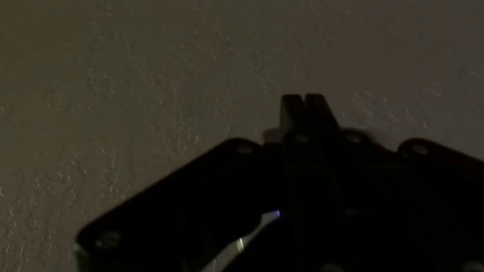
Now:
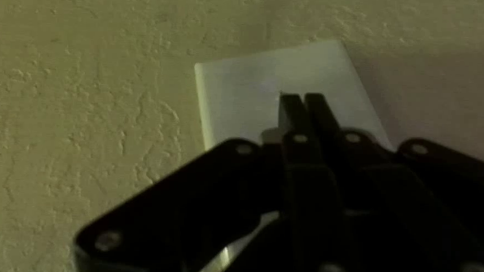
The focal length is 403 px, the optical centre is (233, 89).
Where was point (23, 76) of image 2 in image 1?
[63, 179]
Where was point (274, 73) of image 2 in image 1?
hidden
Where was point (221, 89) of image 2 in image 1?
hidden
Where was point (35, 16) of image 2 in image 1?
[71, 115]
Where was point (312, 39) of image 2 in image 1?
hidden
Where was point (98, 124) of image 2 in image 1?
hidden
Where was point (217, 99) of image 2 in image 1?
hidden
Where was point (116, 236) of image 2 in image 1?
on the gripper
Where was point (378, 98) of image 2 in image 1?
hidden
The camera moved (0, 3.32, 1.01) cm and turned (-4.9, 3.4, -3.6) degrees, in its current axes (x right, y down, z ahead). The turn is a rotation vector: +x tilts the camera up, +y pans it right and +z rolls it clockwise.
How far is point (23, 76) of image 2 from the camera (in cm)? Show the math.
In image 1: (63, 179)
Lens distortion: small
Without the rotation = (63, 179) rotated by (4.9, -3.4, 3.6) degrees = (32, 134)
Disparity in y = 134 - 76 = 58 px
Pixels from centre = 134 - 89 = 45 px
Depth = (focal length * move down - pixels from centre * move ahead) / disparity = (403 * 3.32 - 45 * 1.01) / 58 = (1337.96 - 45.45) / 58 = 1292.51 / 58 = 22.3 cm
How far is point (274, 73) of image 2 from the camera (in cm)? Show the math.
In image 1: hidden, so can't triangulate
Depth by eye: about 20.8 cm
